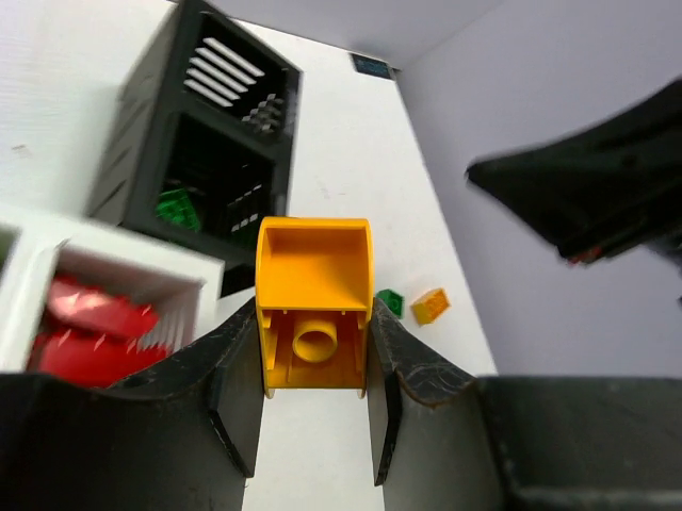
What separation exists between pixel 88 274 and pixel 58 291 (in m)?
0.02

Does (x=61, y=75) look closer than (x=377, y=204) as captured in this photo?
Yes

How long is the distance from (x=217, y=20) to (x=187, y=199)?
0.14 m

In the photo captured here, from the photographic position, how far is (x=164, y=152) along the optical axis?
246 millimetres

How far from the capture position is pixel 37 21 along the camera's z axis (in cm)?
34.4

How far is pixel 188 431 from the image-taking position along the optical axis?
0.200ft

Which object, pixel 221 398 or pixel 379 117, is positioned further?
pixel 379 117

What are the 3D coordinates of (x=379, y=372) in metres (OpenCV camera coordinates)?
(0.010, 0.024, 0.088)

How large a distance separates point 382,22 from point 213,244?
52.8cm

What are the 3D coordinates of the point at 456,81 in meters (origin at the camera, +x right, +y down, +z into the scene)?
(0.218, -0.315, 0.734)

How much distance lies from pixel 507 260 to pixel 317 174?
1.303 feet

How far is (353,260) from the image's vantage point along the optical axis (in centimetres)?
13.1

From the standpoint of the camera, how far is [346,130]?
0.60 metres

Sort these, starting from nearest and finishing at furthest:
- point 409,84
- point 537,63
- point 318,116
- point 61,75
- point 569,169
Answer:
point 569,169 → point 61,75 → point 318,116 → point 537,63 → point 409,84

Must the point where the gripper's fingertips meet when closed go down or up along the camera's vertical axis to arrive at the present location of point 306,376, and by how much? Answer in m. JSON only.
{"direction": "down", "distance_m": 0.021}

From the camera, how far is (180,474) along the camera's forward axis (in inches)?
2.48

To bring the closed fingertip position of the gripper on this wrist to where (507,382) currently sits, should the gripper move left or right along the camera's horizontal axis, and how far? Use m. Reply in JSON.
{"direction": "right", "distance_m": 0.020}

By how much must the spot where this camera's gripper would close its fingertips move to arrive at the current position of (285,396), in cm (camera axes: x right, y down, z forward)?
(-4.2, 12.0, 26.7)

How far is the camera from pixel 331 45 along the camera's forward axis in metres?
0.64

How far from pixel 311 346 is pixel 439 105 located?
0.73 metres

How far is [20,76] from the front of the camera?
32.4 cm

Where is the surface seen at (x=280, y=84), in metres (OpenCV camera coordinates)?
(-0.043, -0.145, 0.346)

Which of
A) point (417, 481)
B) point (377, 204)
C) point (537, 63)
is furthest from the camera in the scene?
point (537, 63)

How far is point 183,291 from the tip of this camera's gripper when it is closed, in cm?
13.5

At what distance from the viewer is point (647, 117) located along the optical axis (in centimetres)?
22.6

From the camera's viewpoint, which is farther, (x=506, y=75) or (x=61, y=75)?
(x=506, y=75)

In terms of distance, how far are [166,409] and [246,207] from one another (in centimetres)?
27.6
